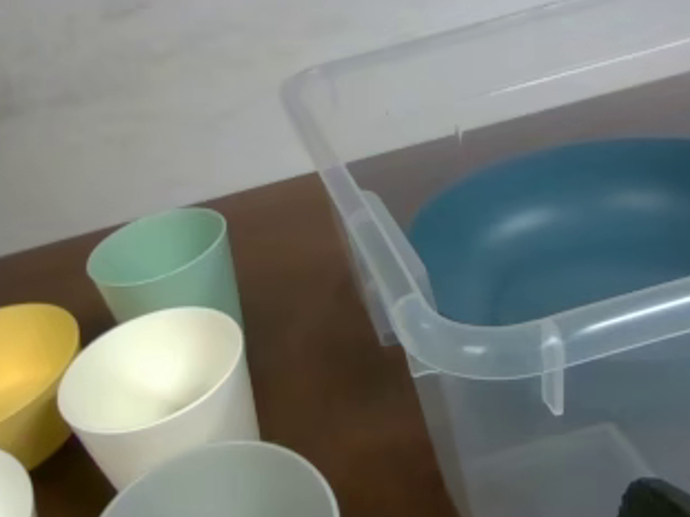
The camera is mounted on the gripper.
What's the depth to the spot at pixel x=575, y=7? No need to be exact.
Answer:
16 in.
How far off is the spot at pixel x=271, y=438 from whoever took this picture? No need to be exact.
Answer:
14 in.
How far off is the spot at pixel x=178, y=183 from whoever took this picture? No need to be exact.
Answer:
24 in.
What is the Euclidean distance between the spot at pixel x=271, y=438 and the spot at pixel x=611, y=43? No need to be exact.
Answer:
11 in.
please estimate depth for the spot at pixel x=420, y=156
No need to be exact.
Answer:
17 in.
Straight-line distance, the spot at pixel x=420, y=156 to the spot at pixel x=178, y=183? No need to be exact.
Answer:
10 in.
please estimate depth for the spot at pixel x=298, y=271
No need to be exact.
Answer:
19 in.
Tell me the distance from the camera to the spot at pixel x=611, y=43. No need to be exact.
Answer:
17 in.
